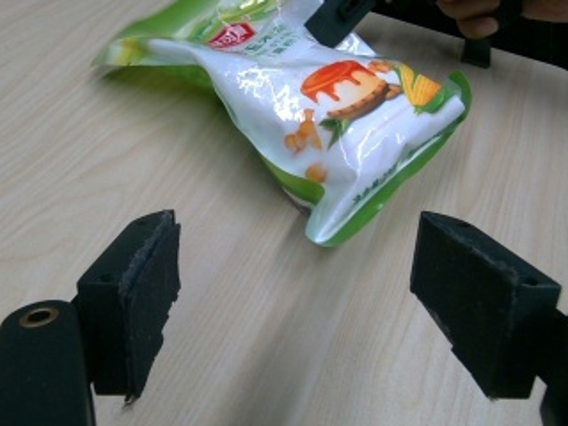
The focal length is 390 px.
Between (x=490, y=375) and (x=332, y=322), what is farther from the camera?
(x=332, y=322)

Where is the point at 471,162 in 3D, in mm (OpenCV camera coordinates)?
(112, -30, 237)

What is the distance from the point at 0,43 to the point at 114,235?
0.649 ft

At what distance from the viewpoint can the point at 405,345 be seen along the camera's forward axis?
0.537ft

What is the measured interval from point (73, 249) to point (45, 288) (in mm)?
21

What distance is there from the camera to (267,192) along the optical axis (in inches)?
8.09

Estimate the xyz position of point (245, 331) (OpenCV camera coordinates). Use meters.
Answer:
(-0.016, 0.049, 0.159)

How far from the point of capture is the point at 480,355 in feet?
0.260

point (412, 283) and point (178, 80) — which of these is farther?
point (178, 80)

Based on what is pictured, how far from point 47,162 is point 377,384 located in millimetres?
197

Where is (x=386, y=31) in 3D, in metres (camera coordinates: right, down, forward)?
(0.084, -0.151, 0.323)

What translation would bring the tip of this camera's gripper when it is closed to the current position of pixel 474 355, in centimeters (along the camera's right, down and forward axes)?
(3.5, 2.3, -3.3)

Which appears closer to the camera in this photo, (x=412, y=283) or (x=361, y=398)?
(x=412, y=283)

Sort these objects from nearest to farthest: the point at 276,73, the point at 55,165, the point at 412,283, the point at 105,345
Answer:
the point at 105,345 → the point at 412,283 → the point at 276,73 → the point at 55,165

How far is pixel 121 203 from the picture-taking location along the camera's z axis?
191mm

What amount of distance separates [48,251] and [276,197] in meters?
0.112

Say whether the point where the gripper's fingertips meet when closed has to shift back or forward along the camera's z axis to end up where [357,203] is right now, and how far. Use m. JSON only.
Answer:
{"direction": "forward", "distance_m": 0.048}

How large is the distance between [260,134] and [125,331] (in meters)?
0.122

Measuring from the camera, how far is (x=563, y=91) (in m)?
0.295

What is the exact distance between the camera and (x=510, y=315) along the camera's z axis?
0.236ft

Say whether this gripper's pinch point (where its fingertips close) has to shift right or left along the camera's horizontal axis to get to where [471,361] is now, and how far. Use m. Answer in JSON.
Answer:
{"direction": "right", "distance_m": 0.035}

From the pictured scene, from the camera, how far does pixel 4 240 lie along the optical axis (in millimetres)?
171

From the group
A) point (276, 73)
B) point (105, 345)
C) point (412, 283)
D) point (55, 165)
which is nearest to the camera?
point (105, 345)

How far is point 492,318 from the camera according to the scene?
7.6 cm

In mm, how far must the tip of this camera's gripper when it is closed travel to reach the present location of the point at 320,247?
77

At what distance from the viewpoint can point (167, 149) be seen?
0.216 metres
